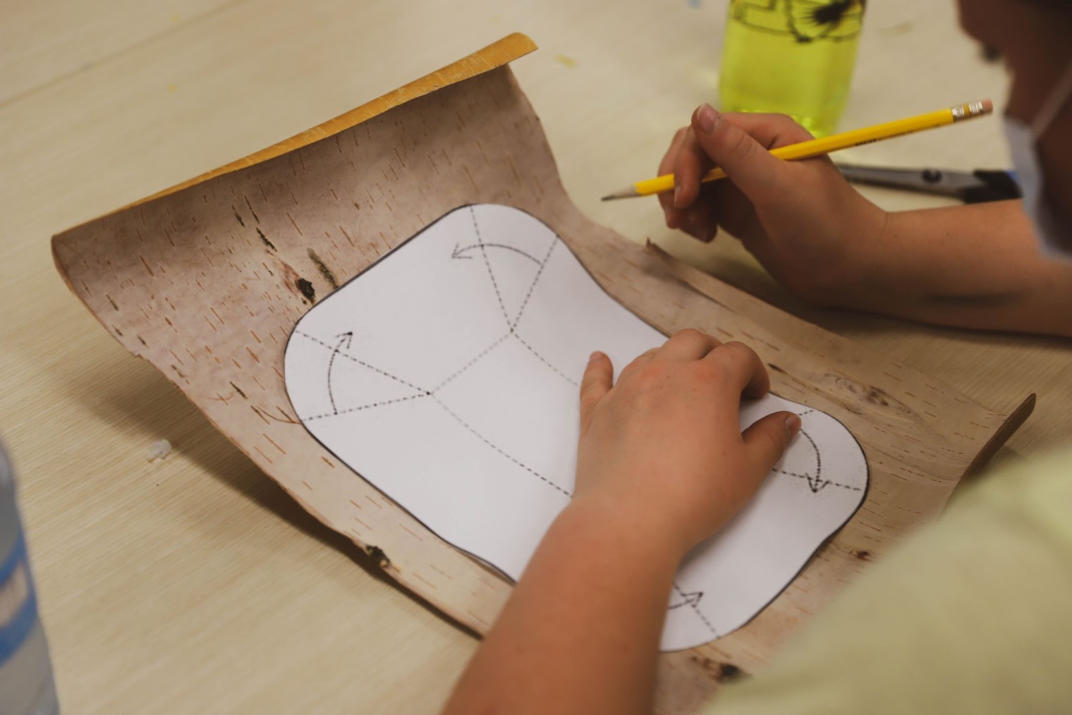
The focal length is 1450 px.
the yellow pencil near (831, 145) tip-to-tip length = 17.3 centimeters.
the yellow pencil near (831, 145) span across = 0.6 centimeters.
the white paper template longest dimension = 22.4 centimeters.
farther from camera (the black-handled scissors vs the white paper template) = The black-handled scissors.
